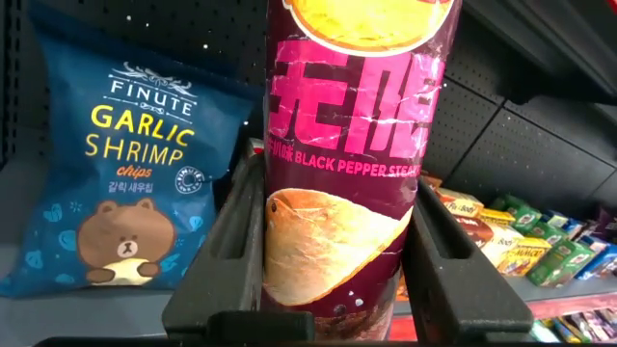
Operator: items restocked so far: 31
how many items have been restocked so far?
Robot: 31 items have been restocked so far.
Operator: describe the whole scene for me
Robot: A gripper is holding a snack container up close in front of a store-style shelf. A bag of garlic shrimp chips stands on the left, and rows of small colourful boxes sit on the right. The backing panels are dark and perforated.
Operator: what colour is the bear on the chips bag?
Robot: brown
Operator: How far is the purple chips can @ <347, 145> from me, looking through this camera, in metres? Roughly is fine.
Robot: 0.08
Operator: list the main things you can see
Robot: gripper, snack canister, bag of chips, small boxes, shelves
